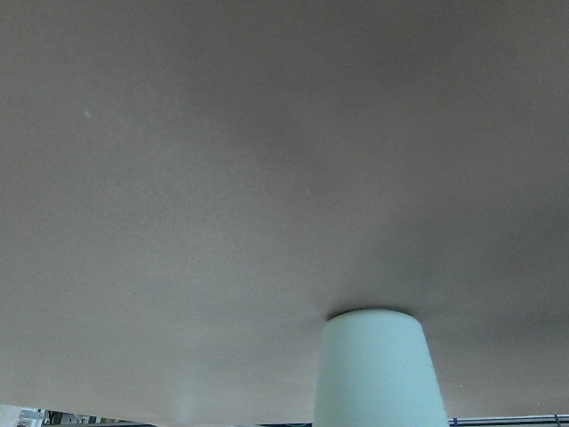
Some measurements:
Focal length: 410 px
<question>Depth reading at the spot at <98, 157> in millimeters?</question>
<answer>approx. 123 millimeters</answer>
<question>At what distance from the camera does the spot at <210, 160> appear in millimeters?</question>
<answer>approx. 123 millimeters</answer>
<question>So which is further, the spot at <329, 171> or the spot at <340, 230>?</question>
<answer>the spot at <340, 230></answer>
<question>Range to the spot at <513, 351> in millimeters?</question>
<answer>approx. 304 millimeters</answer>
